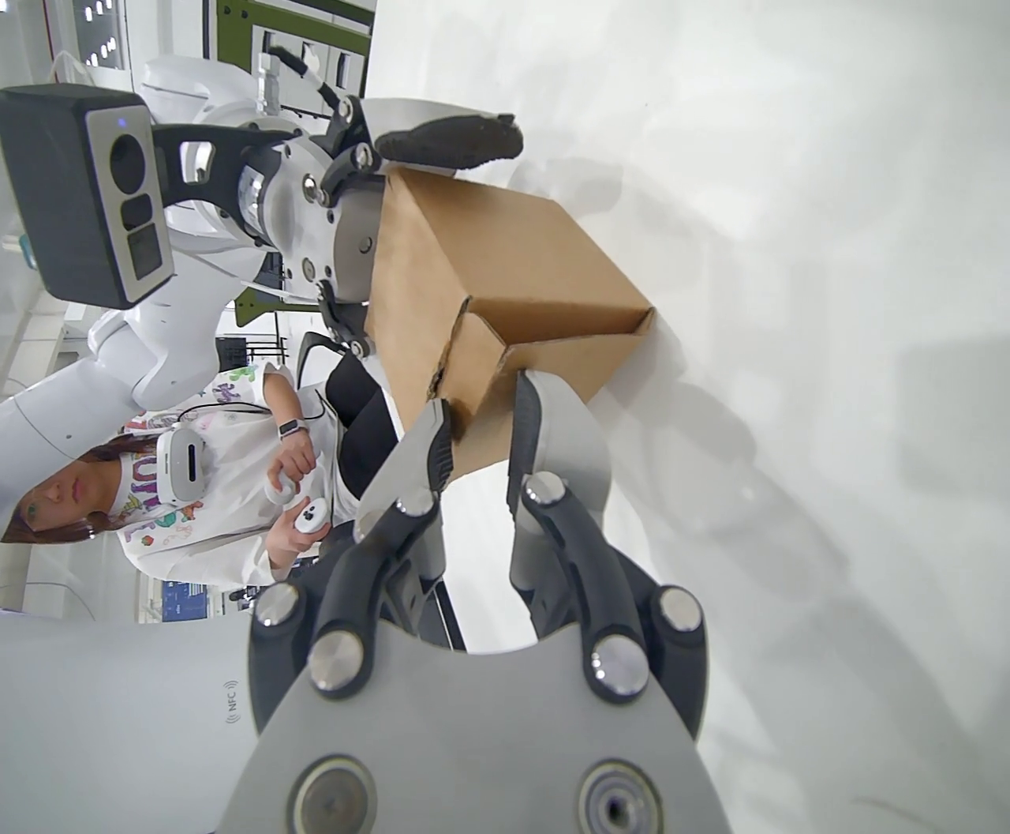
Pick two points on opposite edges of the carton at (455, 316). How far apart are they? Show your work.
True span ~ 10.9 cm
Opposite edges: (388, 379), (567, 214)
Span in pixels = sqrt((567 - 388)**2 + (379 - 214)**2) = 243 px
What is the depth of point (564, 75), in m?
0.17
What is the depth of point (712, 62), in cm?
11.1
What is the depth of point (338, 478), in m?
0.85
